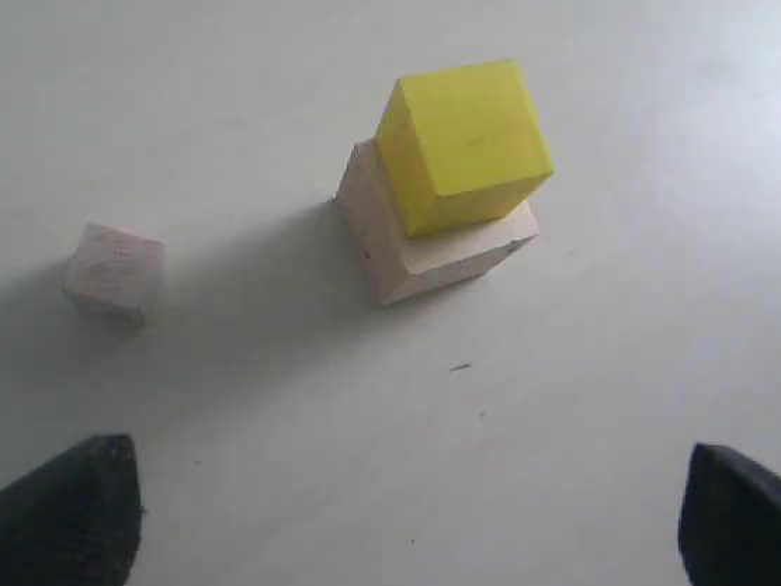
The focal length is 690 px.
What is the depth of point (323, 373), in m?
0.411
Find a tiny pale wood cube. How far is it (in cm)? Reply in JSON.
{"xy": [114, 270], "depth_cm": 35.8}
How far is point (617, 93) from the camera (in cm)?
51.2
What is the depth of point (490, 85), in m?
0.322
